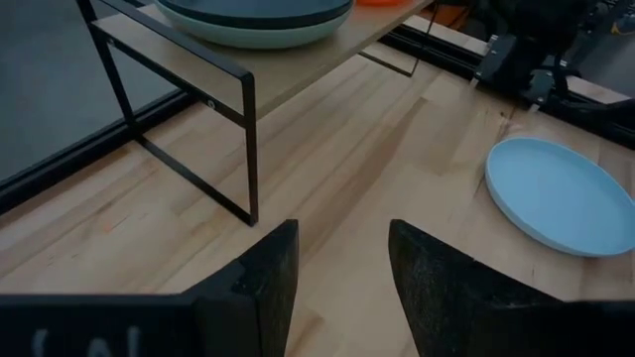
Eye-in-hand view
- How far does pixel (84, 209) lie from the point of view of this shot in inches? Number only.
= 13.1
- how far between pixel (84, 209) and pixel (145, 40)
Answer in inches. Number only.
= 7.4
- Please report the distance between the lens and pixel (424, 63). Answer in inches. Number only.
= 24.3
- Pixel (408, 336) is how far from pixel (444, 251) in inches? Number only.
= 9.9
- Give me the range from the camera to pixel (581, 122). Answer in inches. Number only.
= 21.0
